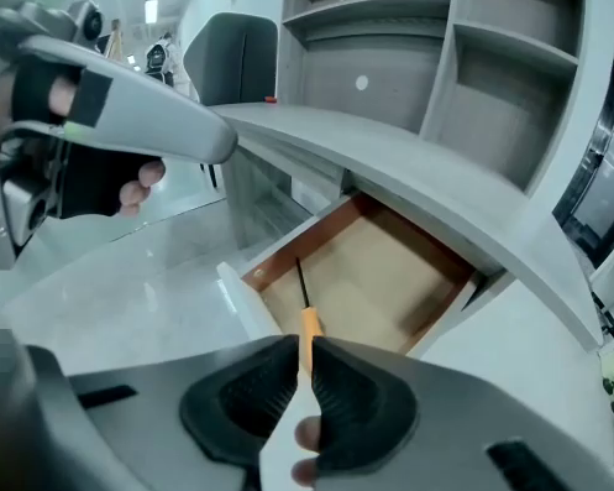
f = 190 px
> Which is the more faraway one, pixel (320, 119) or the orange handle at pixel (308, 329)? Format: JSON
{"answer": "pixel (320, 119)"}
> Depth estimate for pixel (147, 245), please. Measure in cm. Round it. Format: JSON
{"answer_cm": 76}
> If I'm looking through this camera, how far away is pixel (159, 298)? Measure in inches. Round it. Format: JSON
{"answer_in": 31}
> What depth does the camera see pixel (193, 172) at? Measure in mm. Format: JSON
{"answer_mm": 1125}
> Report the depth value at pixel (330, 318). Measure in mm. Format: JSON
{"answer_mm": 226}
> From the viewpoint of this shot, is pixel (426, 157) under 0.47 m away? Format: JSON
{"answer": true}
